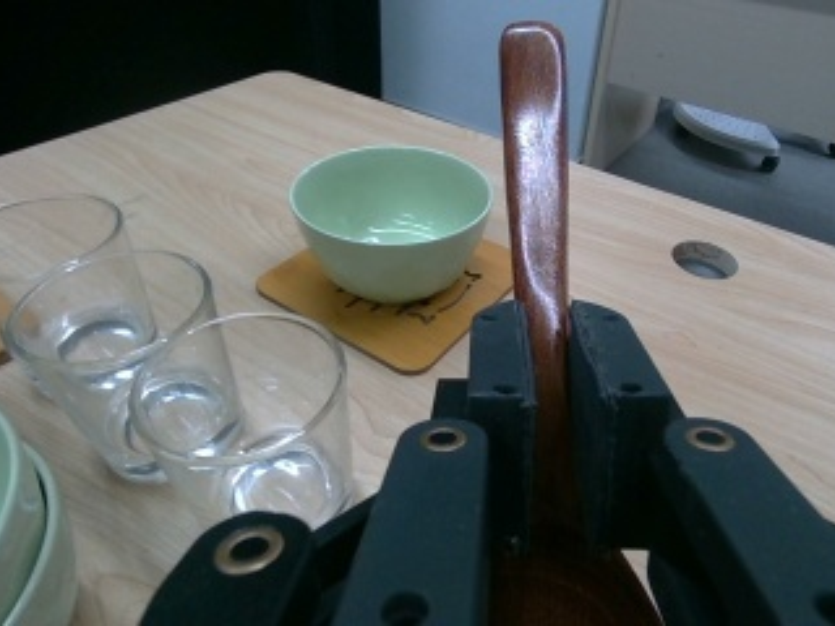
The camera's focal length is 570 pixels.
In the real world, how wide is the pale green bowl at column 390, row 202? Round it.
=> 4 inches
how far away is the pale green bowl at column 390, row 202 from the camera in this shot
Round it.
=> 16 inches
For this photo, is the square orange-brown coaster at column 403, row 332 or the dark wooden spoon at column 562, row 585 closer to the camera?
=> The dark wooden spoon
